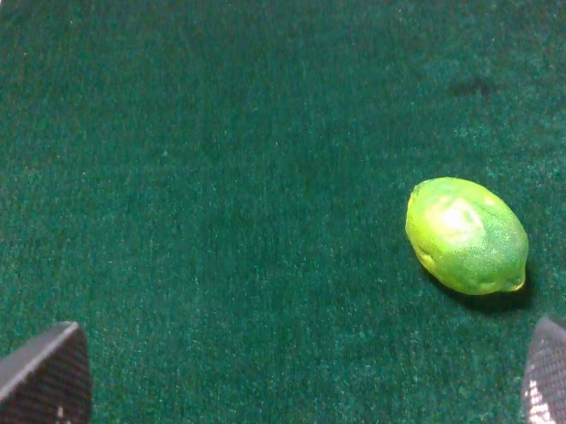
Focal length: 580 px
the point at (380, 417) vs the point at (283, 255), which is further away
Tell me briefly.
The point at (283, 255) is further away.
Is the camera closer to the point at (301, 135) than to the point at (148, 355)? Reply YES or NO.
NO.
Roughly how far is the point at (283, 255) from the point at (453, 227) in the actual scene? (in cm) Tell me briefly.
Looks like 11.9 centimeters.
Guess how far the point at (270, 59) is from the lens. (in cm) Tell me briefly.
Its depth is about 51.9 centimeters.
I'd like the distance from the camera to the point at (420, 177). (in cm) Tell me briefly.
44.5 centimeters or so.
